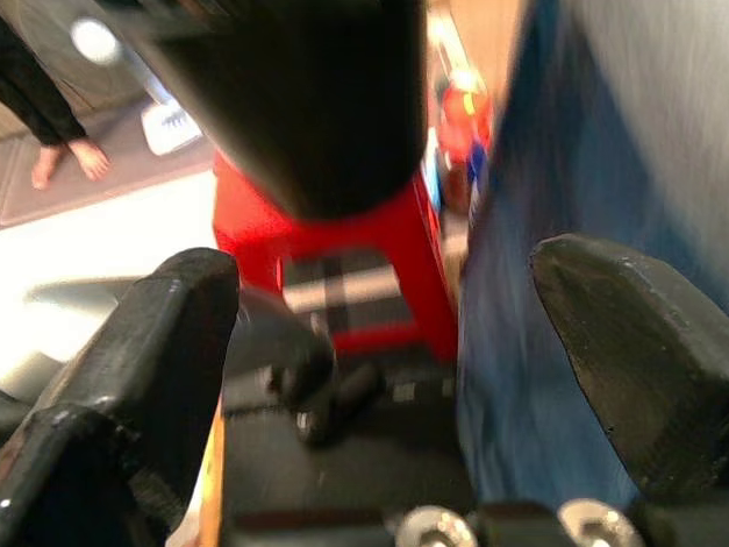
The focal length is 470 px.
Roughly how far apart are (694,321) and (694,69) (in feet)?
0.342

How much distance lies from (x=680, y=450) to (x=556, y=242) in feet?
0.143

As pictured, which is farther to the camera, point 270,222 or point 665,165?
point 270,222

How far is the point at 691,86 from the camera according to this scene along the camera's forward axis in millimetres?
134

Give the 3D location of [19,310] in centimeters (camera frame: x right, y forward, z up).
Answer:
(-22.7, 30.9, -2.4)

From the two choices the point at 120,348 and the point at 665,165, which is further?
the point at 665,165

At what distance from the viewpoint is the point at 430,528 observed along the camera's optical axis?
2.39 inches

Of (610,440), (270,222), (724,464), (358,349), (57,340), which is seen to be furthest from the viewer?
(358,349)

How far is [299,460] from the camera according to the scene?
2.693ft

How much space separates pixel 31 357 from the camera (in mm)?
296

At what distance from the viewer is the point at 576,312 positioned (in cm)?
8.7

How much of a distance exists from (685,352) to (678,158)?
0.369 feet

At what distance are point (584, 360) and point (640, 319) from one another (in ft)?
0.068

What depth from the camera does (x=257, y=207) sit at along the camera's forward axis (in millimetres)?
538

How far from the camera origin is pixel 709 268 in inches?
5.39

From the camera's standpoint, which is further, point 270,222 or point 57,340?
point 270,222

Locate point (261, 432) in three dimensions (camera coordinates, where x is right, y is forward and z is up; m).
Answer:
(-0.186, 0.847, -0.285)

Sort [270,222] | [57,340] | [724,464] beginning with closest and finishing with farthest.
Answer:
[724,464] → [57,340] → [270,222]

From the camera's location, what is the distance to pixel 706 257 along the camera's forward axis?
138 millimetres

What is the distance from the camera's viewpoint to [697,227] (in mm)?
141

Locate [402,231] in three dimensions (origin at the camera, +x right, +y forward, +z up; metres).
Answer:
(0.044, 0.534, 0.048)
